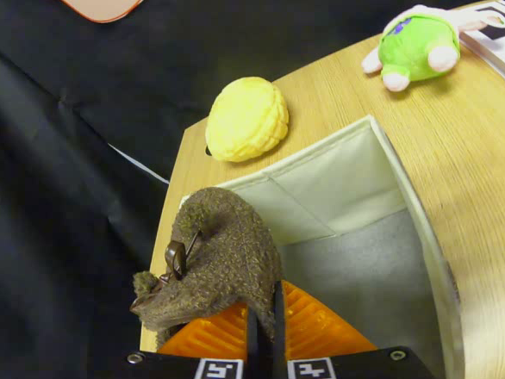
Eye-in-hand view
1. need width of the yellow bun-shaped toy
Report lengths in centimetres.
about 14.5 cm
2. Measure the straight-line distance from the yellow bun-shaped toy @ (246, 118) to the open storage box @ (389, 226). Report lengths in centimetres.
about 27.8 cm
